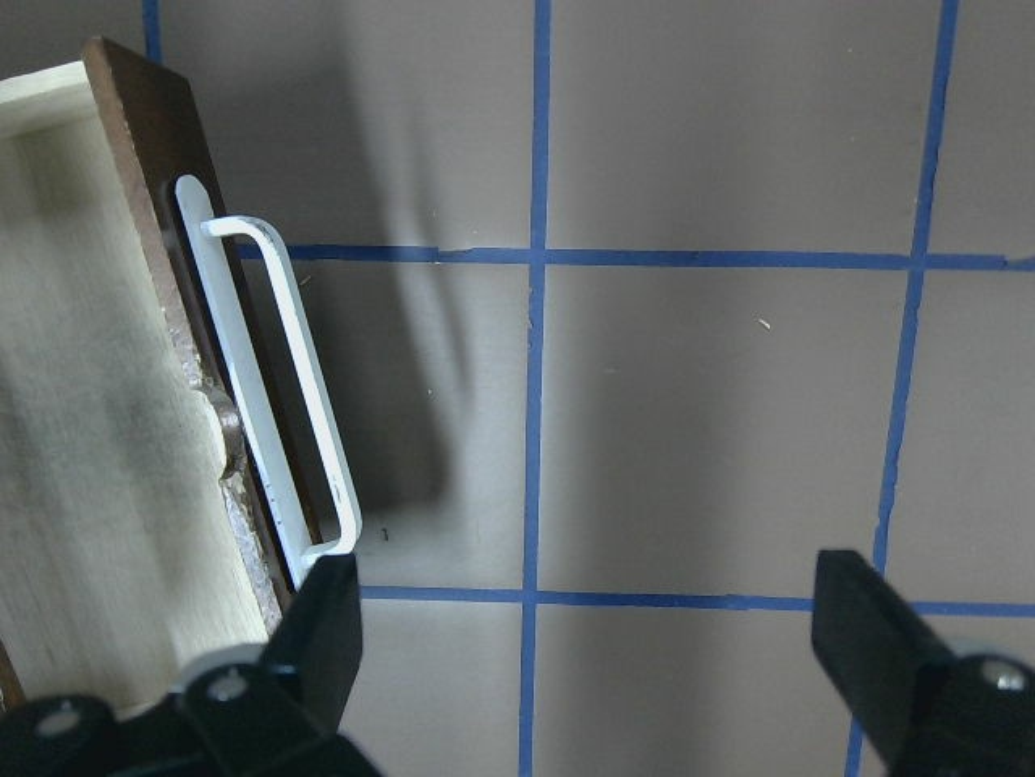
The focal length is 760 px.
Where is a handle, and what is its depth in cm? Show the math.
Pixel: (206, 230)
Opposite edges: (231, 384), (316, 359)
Apparent size = √((316 - 231)² + (384 - 359)²) = 89 px
Real size ≈ 3.8 cm
Distance from the camera = focal length × real size / apparent size = 760 × 3.8 / 89 = 32.4 cm
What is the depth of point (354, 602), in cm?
14.1
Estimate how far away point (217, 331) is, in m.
0.326
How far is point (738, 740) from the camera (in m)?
0.549
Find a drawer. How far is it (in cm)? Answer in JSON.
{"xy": [141, 559], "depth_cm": 40.4}
